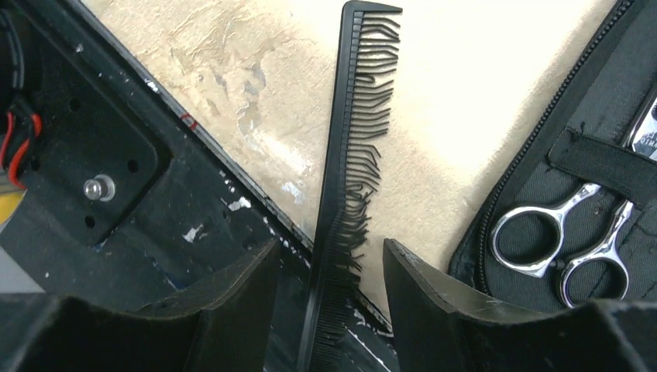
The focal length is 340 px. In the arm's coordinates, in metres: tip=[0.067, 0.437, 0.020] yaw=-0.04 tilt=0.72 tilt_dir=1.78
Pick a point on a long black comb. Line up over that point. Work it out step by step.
Long black comb: at (368, 49)
Going straight down, the gripper lands at: (333, 245)
Offset right in the picture ~ 0.015 m
Offset up in the picture ~ 0.085 m
Picture right, in the arm's axes = (cos(yaw), sin(yaw)) = (cos(-0.04), sin(-0.04)) = (0.999, -0.040)
Picture up, in the arm's axes = (-sin(yaw), cos(yaw)) = (0.040, 0.999)
Move = offset right * picture right + offset up * picture up = 0.015 * (0.999, -0.040) + 0.085 * (0.040, 0.999) = (0.018, 0.084) m
Goal = tip + move = (0.067, 0.437) + (0.018, 0.084) = (0.085, 0.521) m
Distance to move = sqrt(0.018**2 + 0.084**2) = 0.086 m
Lined up before moving (within 0.02 m)? 0.086 >= 0.02, so no
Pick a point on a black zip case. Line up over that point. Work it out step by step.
Black zip case: at (573, 153)
Going straight down, the gripper lands at: (333, 245)
Offset right in the picture ~ 0.092 m
Offset up in the picture ~ 0.043 m
Picture right, in the arm's axes = (cos(yaw), sin(yaw)) = (cos(-0.04), sin(-0.04)) = (0.999, -0.040)
Picture up, in the arm's axes = (-sin(yaw), cos(yaw)) = (0.040, 0.999)
Move = offset right * picture right + offset up * picture up = 0.092 * (0.999, -0.040) + 0.043 * (0.040, 0.999) = (0.094, 0.039) m
Goal = tip + move = (0.067, 0.437) + (0.094, 0.039) = (0.161, 0.476) m
Distance to move = sqrt(0.094**2 + 0.039**2) = 0.102 m
Lined up before moving (within 0.02 m)? 0.102 >= 0.02, so no
